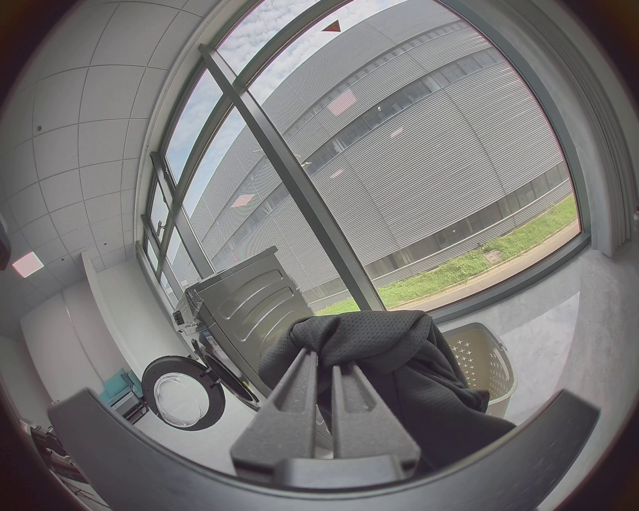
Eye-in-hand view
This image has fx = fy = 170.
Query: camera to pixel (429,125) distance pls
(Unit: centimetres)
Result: 61.3 cm.
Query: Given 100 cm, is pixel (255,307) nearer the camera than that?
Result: Yes.
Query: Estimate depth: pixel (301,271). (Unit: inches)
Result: 46.1 in.
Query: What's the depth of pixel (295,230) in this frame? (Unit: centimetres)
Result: 107.3 cm.
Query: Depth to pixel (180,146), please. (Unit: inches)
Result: 53.7 in.
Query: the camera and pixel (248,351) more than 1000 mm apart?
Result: No.
